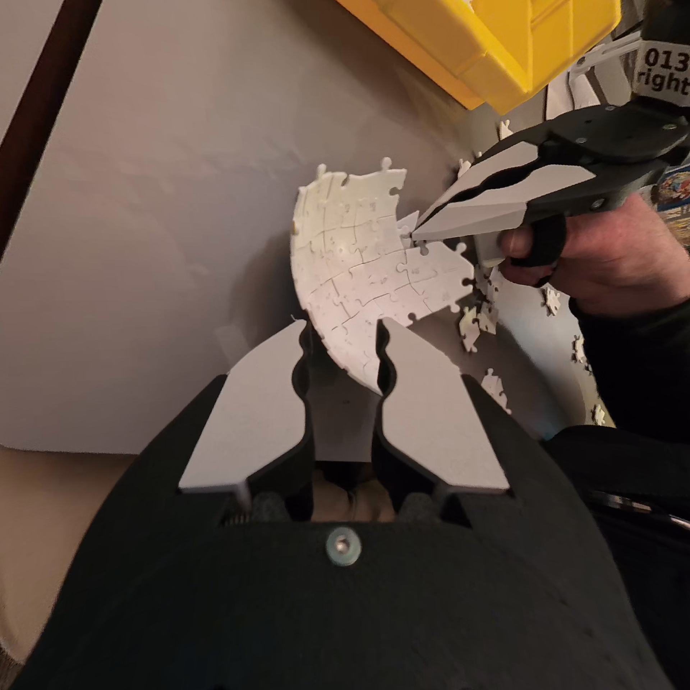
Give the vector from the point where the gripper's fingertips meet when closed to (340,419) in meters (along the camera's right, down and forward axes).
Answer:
(-0.003, 0.058, 0.043)

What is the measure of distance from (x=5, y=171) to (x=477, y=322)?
1.003ft

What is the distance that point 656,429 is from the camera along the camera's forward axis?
28.3 centimetres

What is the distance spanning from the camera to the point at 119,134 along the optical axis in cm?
12.7

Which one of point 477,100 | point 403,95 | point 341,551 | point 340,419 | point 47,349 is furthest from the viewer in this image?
point 477,100

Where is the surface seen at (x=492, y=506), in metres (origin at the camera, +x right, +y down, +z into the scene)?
(0.030, 0.033, 0.058)

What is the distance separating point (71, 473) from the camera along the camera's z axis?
0.128 meters

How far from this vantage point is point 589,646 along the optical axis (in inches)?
1.54

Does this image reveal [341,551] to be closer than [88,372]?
Yes

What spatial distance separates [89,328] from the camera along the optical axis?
0.392 ft

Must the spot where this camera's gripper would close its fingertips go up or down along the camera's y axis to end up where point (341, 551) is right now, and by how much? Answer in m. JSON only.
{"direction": "down", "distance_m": 0.047}

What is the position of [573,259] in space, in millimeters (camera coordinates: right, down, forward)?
(171, -64, 216)

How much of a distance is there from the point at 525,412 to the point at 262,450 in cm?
33.3

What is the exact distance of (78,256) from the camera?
119 mm

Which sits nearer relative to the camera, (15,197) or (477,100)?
(15,197)

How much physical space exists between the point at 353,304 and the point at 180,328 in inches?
3.86

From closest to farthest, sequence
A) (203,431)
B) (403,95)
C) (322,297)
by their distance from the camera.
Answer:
(203,431) → (322,297) → (403,95)

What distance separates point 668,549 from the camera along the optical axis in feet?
0.589

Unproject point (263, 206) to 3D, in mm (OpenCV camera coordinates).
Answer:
(-46, -77, 162)

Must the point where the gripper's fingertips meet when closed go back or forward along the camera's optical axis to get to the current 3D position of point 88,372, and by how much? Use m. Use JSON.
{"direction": "back", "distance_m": 0.024}

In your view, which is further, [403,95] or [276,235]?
[403,95]

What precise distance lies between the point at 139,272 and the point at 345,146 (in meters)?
0.150

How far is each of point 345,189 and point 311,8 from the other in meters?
0.132

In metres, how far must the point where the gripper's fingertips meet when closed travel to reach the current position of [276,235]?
0.069

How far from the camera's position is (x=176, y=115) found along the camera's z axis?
13.9 cm

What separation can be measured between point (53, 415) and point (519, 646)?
0.157 meters

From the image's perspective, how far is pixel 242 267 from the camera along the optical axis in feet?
0.506
